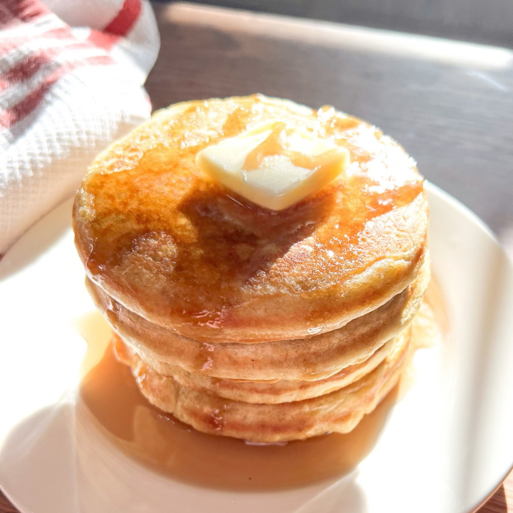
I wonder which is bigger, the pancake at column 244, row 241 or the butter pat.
The larger object between the pancake at column 244, row 241 and the butter pat turns out to be the pancake.
